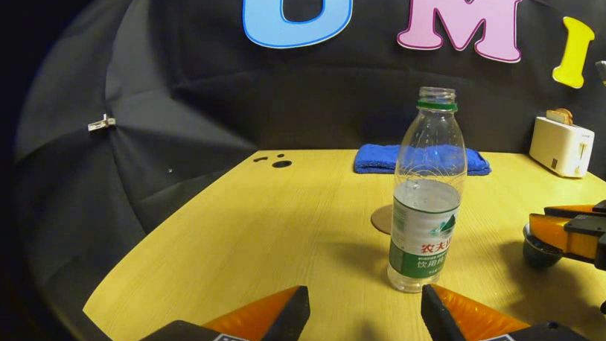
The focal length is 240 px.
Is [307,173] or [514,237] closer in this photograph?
[514,237]

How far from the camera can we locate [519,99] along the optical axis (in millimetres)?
414

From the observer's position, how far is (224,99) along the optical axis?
0.629 meters

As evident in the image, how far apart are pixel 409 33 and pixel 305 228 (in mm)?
511

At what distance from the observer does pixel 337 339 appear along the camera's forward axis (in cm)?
16.6

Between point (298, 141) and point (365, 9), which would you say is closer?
point (365, 9)

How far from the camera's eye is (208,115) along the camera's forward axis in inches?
26.12

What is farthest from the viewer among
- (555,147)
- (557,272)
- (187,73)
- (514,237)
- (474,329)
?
(187,73)

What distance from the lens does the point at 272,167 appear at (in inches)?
23.36

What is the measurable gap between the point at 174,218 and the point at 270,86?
1.367ft

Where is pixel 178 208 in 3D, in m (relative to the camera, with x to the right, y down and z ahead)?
(-0.387, 0.121, 0.646)

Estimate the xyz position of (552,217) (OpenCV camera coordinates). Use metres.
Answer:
(0.263, 0.057, 0.145)

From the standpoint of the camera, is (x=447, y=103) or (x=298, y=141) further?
(x=298, y=141)

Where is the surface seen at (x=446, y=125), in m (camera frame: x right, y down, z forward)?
(0.097, -0.037, 0.141)

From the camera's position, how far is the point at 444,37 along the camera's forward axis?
15.71 inches

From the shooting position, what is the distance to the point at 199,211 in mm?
431

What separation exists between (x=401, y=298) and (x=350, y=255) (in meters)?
0.095

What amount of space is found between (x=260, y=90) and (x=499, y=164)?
26.02 inches

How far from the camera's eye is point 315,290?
0.758 feet

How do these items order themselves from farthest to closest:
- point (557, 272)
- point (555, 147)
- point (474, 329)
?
point (555, 147)
point (557, 272)
point (474, 329)

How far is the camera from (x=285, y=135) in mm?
663

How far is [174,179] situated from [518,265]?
0.840 m

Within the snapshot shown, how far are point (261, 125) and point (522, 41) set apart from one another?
764 millimetres
